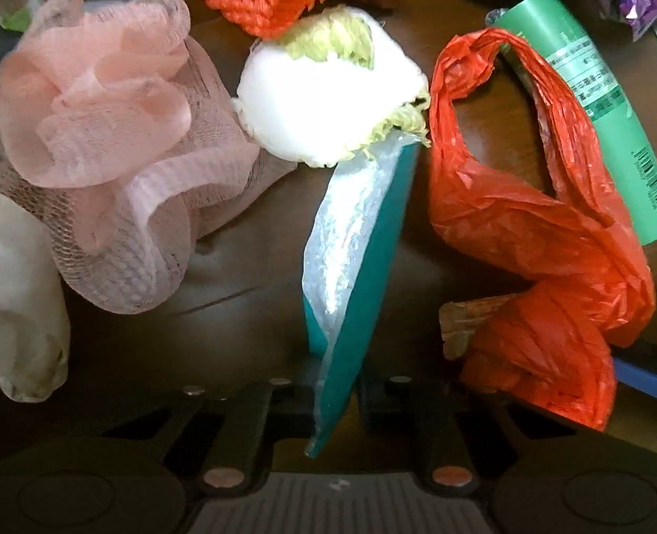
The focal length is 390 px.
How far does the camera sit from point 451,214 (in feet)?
0.501

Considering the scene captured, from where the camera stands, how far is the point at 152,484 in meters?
0.052

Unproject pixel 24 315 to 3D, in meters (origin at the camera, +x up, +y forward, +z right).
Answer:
(-0.019, 0.115, -0.118)

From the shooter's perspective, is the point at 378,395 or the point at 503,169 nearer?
the point at 378,395

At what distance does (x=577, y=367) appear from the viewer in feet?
0.369

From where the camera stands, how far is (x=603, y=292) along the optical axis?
123 mm

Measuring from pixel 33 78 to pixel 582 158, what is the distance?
216mm

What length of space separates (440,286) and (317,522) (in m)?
0.147

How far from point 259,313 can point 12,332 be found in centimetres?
11.3

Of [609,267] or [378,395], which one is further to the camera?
[609,267]

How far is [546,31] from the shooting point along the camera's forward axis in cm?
13.8

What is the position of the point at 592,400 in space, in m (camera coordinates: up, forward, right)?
(-0.049, 0.111, 0.095)

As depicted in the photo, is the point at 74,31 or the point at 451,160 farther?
the point at 451,160

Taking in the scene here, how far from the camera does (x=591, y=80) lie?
0.454 feet

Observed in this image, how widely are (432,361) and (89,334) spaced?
0.177m

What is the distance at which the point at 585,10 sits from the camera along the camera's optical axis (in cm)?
17.3

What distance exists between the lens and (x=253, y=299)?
0.179 m

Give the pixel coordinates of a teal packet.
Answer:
(368,286)
